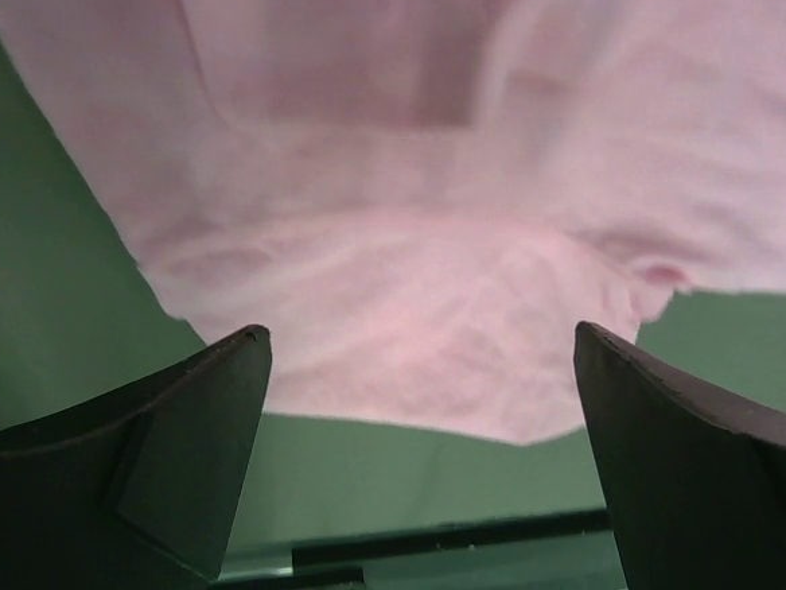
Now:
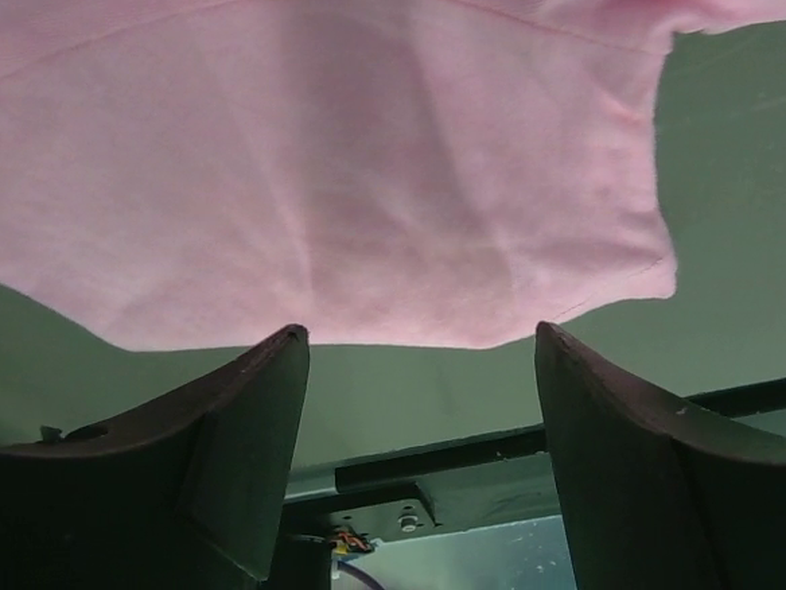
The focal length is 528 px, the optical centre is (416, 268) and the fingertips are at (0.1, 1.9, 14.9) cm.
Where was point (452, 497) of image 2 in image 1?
[383, 587]
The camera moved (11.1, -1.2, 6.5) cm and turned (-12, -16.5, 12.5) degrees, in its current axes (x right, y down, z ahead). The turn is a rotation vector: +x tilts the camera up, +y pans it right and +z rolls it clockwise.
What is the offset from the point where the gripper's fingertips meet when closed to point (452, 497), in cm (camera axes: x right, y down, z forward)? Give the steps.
In image 1: (383, 587)
Lens distortion: small
Without the rotation = (383, 587) rotated by (12, 16.5, -12.5) degrees = (588, 444)
Parallax in x = 588 - 452 = 136 px
Pixels from centre = 588 - 416 = 172 px
Depth = (focal length · move right - pixels from centre · move ahead) / parallax = (528 · 11.1 - 172 · 6.5) / 136 = (5860.8 - 1118) / 136 = 4742.8 / 136 = 34.9 cm
Right of the camera = (x - centre x) · depth / focal length = (452 - 416) · 34.9 / 528 = 2.4 cm
Down from the camera = (y - centre y) · depth / focal length = (497 - 268) · 34.9 / 528 = 15.1 cm
From the fingertips = (right, down, depth) - fingertips = (2.4, 15.1, 34.9) - (0.1, 1.9, 14.9) = (2.3, 13.2, 20.0) cm
Is that point where the fingertips would close? no
